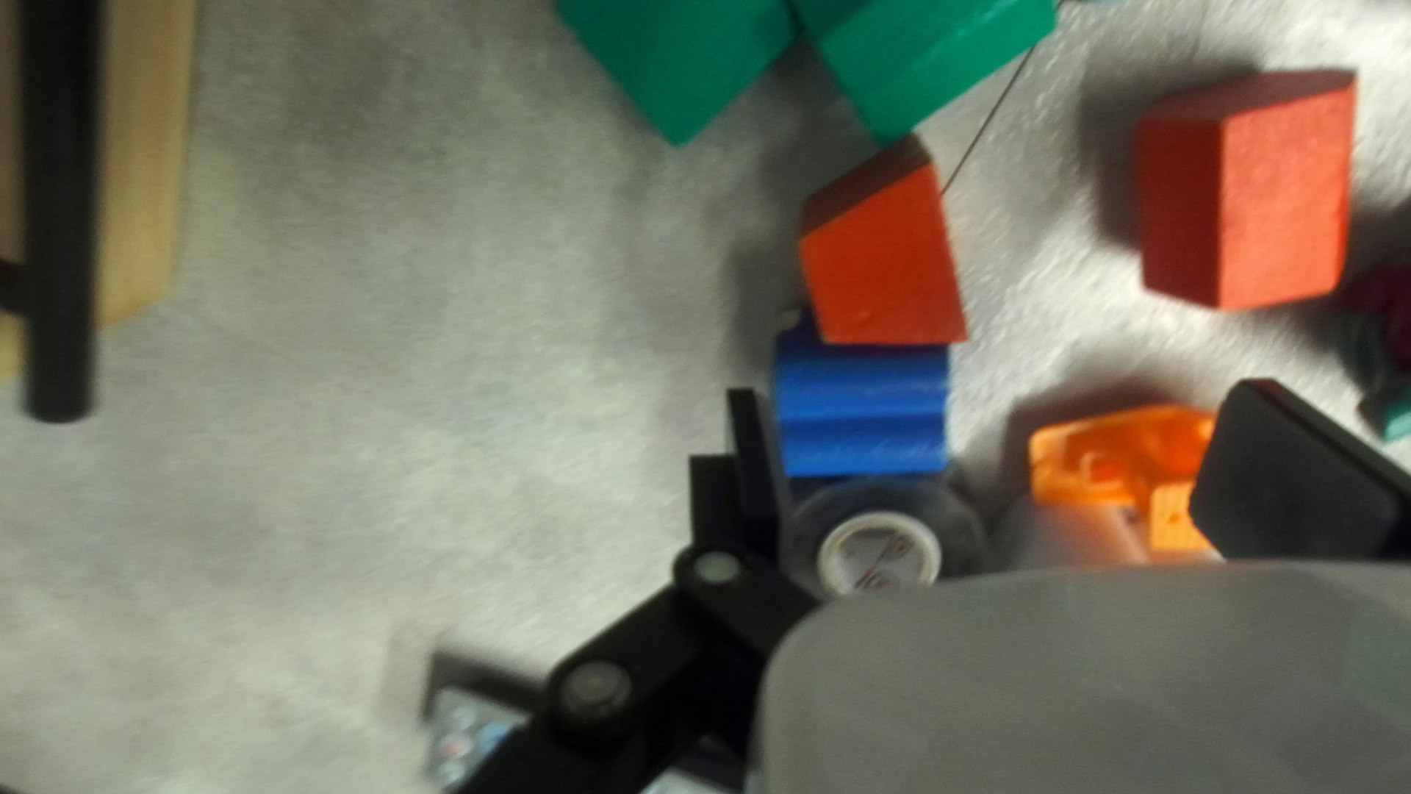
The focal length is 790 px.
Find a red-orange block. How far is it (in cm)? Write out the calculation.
Position in the image: (890, 265)
Opposite edges: (800, 264), (946, 236)
Span in pixels = √((946 - 800)² + (264 - 236)²) = 149 px
Real span ≈ 3.0 cm
Depth = focal length × real span / span in pixels = 790 × 3.0 / 149 = 15.9 cm
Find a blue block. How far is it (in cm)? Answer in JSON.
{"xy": [860, 412], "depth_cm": 19.1}
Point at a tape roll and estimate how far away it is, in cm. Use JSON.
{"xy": [882, 567], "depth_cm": 22.0}
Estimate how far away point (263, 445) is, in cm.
26.2
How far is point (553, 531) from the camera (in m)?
0.26
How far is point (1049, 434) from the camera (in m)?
0.21
